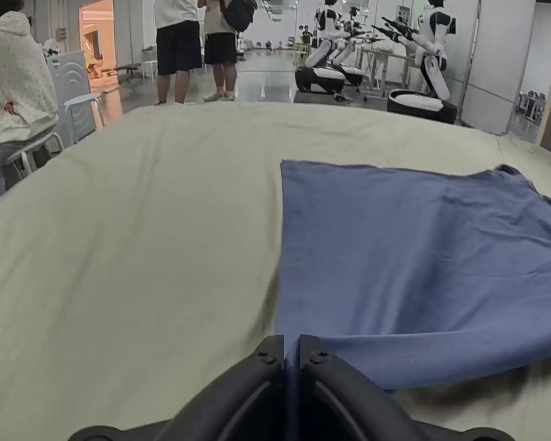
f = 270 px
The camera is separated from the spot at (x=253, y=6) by 2268 millimeters.
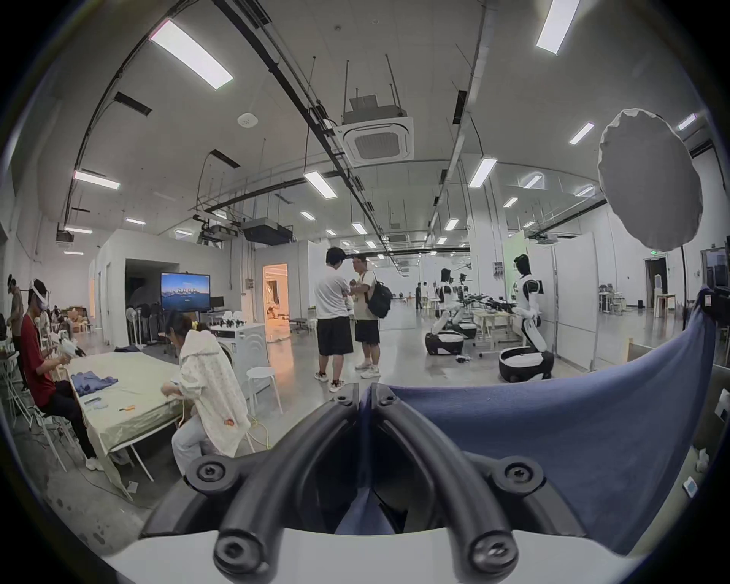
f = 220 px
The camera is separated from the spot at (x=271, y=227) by 6140 millimeters.
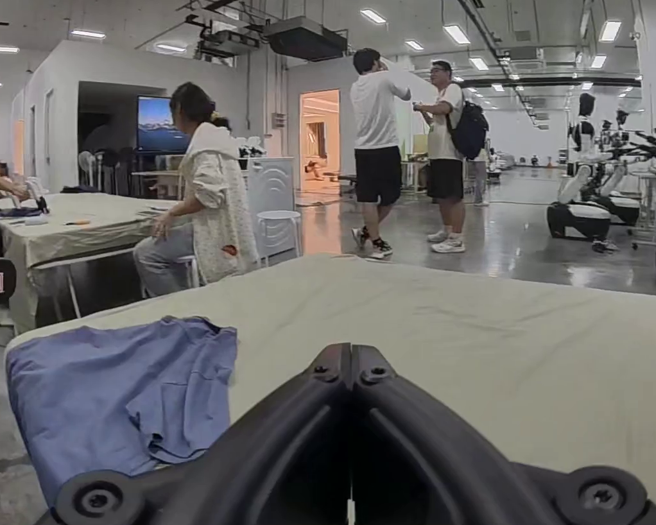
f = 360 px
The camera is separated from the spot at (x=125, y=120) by 6439 millimeters.
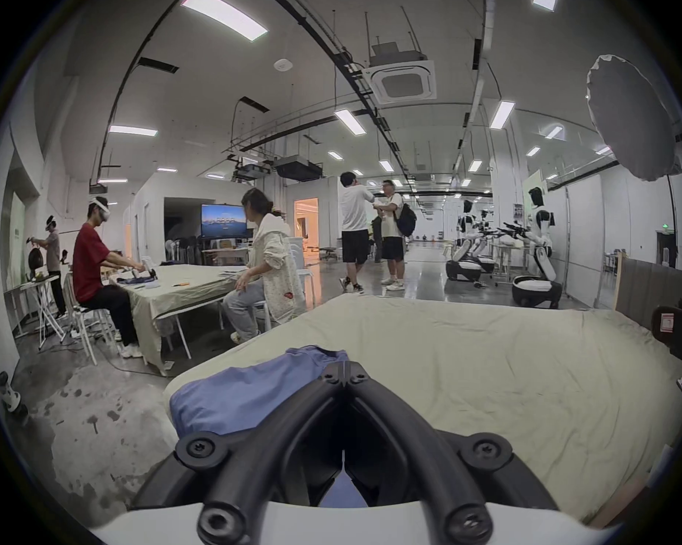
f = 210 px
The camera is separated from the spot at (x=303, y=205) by 8066 millimeters.
